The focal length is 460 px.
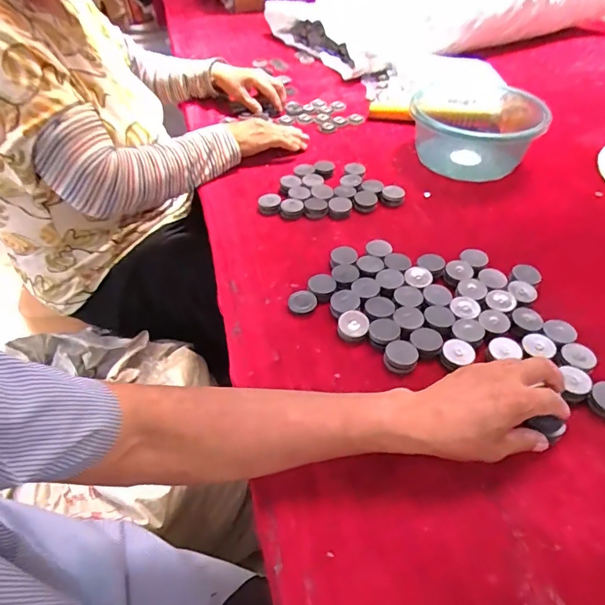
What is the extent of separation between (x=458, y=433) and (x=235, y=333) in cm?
25.7

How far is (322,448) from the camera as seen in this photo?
376mm

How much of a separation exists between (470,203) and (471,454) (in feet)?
1.50

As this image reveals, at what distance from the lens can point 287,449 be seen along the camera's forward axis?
372 mm

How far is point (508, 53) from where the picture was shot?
111.8cm

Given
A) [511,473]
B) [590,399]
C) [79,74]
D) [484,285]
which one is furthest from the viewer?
[79,74]

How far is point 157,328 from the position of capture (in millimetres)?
903

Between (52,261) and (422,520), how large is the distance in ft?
2.27

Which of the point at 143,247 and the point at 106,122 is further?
the point at 143,247

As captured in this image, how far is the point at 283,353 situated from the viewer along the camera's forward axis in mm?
500

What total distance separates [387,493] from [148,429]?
20.3 centimetres

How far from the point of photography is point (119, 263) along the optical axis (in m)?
0.78

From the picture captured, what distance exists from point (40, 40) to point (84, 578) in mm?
611

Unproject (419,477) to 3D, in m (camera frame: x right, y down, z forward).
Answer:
(0.101, 0.150, 0.399)

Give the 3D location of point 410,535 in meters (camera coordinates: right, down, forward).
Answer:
(0.086, 0.186, 0.369)

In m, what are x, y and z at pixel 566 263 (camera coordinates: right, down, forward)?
(0.334, -0.049, 0.586)

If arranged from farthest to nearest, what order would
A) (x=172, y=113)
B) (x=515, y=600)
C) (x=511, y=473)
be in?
1. (x=172, y=113)
2. (x=511, y=473)
3. (x=515, y=600)

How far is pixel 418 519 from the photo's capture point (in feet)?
1.24

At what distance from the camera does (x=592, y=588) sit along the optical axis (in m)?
0.34

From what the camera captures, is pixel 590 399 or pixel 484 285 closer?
pixel 590 399

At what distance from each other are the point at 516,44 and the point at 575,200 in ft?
2.20

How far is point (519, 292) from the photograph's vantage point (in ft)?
1.78

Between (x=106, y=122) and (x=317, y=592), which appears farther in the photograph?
(x=106, y=122)
